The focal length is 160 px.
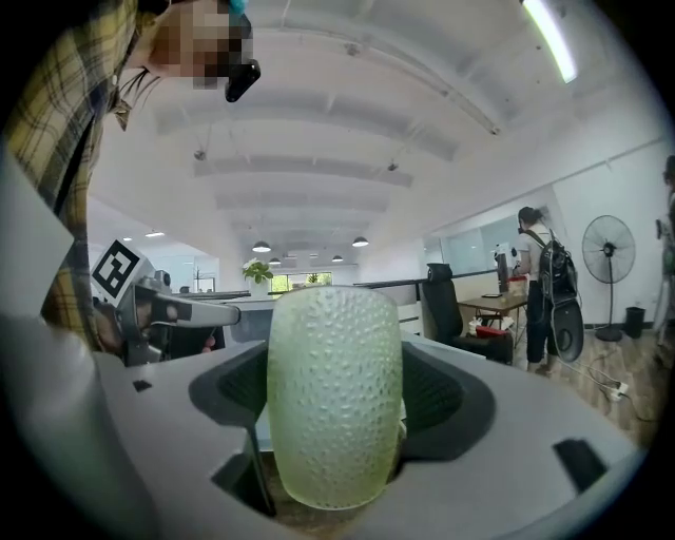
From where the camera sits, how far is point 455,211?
2945 millimetres

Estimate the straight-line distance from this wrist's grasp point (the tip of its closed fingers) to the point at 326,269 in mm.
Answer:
6951

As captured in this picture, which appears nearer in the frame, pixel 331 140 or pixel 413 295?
pixel 413 295

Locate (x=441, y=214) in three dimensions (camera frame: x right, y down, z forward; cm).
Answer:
(248.8, -124.2, 332.2)

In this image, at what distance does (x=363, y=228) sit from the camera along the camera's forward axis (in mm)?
5821

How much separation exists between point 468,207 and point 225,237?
22.579 ft

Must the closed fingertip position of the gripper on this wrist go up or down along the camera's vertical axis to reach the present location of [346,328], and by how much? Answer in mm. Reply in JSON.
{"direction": "up", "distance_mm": 27}

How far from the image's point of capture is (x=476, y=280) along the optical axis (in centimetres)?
154.2

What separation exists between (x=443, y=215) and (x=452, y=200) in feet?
1.378

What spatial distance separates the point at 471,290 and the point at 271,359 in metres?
2.107

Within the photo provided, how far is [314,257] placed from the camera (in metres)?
6.979

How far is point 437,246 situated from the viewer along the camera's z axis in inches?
176.16

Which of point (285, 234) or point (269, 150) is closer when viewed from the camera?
point (269, 150)

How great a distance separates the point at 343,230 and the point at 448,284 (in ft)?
16.197

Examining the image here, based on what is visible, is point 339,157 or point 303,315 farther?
point 339,157

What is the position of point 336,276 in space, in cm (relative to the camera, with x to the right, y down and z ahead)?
(-3.8, 47.1, 700.5)

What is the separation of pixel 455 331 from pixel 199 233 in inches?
223.98

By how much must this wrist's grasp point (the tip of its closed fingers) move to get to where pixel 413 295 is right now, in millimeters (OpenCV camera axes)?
(660, 201, 1166)

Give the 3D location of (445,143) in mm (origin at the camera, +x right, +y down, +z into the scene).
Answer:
(2155, -2449, 2335)

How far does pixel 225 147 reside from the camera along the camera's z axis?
85.92 inches

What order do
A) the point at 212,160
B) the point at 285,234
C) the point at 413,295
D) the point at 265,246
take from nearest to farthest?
the point at 413,295, the point at 212,160, the point at 265,246, the point at 285,234

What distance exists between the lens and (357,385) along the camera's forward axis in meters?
0.056

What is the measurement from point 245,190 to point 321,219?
245.8 cm

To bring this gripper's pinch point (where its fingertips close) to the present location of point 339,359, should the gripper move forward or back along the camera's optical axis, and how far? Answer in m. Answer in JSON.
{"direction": "back", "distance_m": 0.048}

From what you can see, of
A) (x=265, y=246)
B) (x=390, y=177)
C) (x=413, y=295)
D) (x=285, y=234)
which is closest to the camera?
(x=413, y=295)

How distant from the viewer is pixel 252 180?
326.8 centimetres

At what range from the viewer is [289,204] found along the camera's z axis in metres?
4.259
